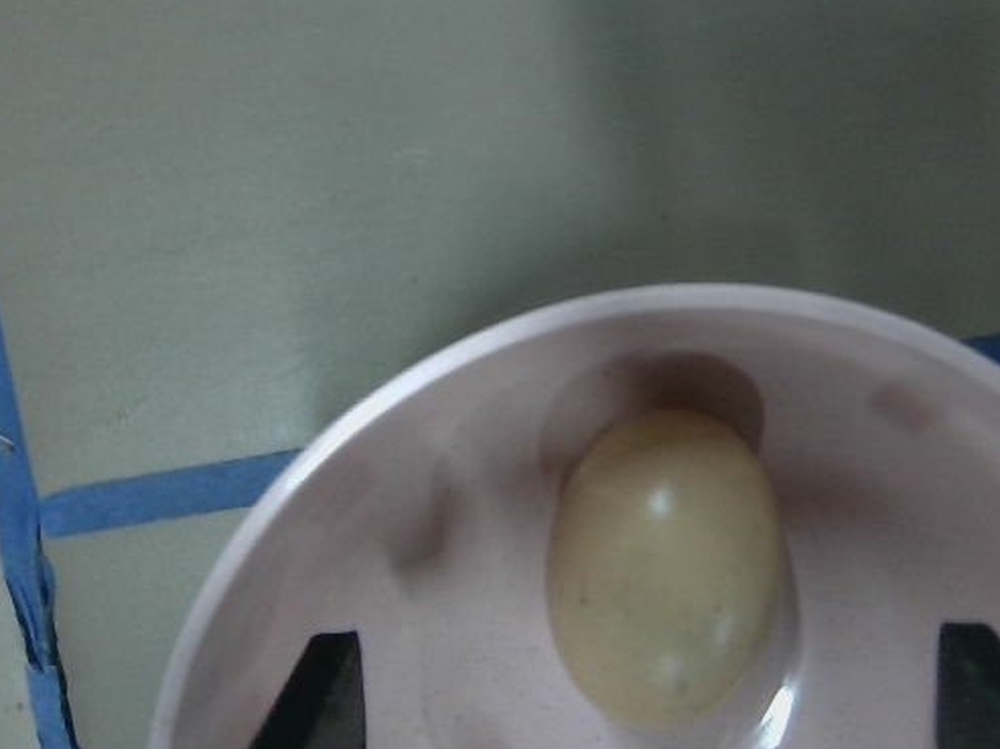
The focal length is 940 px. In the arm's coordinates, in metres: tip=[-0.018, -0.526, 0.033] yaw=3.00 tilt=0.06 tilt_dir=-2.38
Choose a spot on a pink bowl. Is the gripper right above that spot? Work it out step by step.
Pink bowl: at (422, 455)
Where the gripper would land: (641, 652)
Error right in the image ≈ -0.038 m
Error up in the image ≈ 0.032 m
Image right, in the arm's axes = (cos(yaw), sin(yaw)) = (cos(3.00), sin(3.00)) = (-0.990, 0.141)
Image up, in the arm's axes = (-sin(yaw), cos(yaw)) = (-0.141, -0.990)
Move = error right × image right + error up × image up = -0.038 × (-0.990, 0.141) + 0.032 × (-0.141, -0.990) = (0.033, -0.037) m
Target = tip + move = (-0.018, -0.526) + (0.033, -0.037) = (0.015, -0.563) m
Distance to move = √(0.033² + (-0.037)²) = 0.050 m
Lined up (within 0.02 m)? 0.050 ≥ 0.02, so no
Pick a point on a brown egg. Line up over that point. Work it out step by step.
Brown egg: at (668, 567)
Where the gripper would land: (641, 652)
Error right in the image ≈ 0.005 m
Error up in the image ≈ 0.015 m
Image right, in the arm's axes = (cos(yaw), sin(yaw)) = (cos(3.00), sin(3.00)) = (-0.990, 0.141)
Image up, in the arm's axes = (-sin(yaw), cos(yaw)) = (-0.141, -0.990)
Move = error right × image right + error up × image up = 0.005 × (-0.990, 0.141) + 0.015 × (-0.141, -0.990) = (-0.007, -0.014) m
Target = tip + move = (-0.018, -0.526) + (-0.007, -0.014) = (-0.025, -0.540) m
Distance to move = √((-0.007)² + (-0.014)²) = 0.016 m
Lined up already (within 0.02 m)? 0.016 < 0.02, so yes
